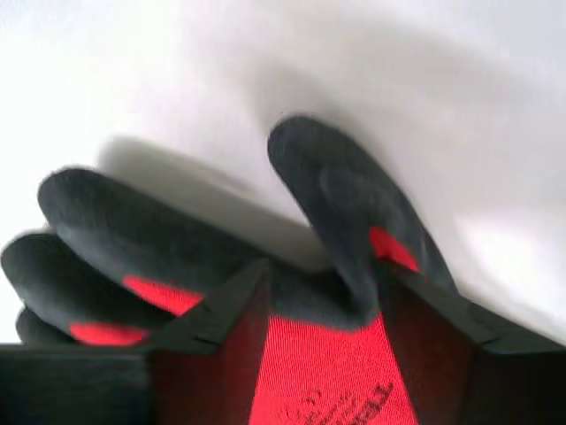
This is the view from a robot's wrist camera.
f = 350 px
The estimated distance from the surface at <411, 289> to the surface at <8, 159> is 149 mm.
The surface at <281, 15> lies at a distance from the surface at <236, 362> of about 108 mm.
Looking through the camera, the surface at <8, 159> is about 130 mm away.
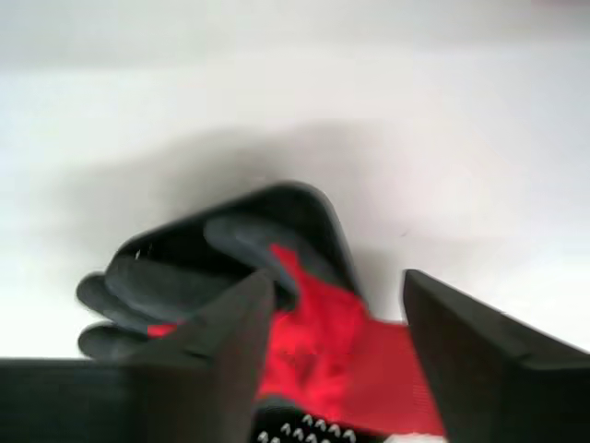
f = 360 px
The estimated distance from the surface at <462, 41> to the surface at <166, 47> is 213 mm.
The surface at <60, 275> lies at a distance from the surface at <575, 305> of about 419 mm.
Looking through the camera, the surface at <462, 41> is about 264 mm away.
